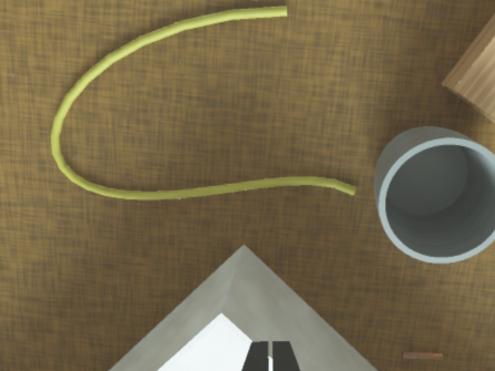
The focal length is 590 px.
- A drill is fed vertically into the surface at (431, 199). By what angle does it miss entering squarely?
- 0°
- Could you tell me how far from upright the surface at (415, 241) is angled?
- 1°
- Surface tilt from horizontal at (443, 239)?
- 88°
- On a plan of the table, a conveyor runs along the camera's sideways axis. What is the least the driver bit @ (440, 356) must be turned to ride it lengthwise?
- 1°
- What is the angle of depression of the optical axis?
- 74°
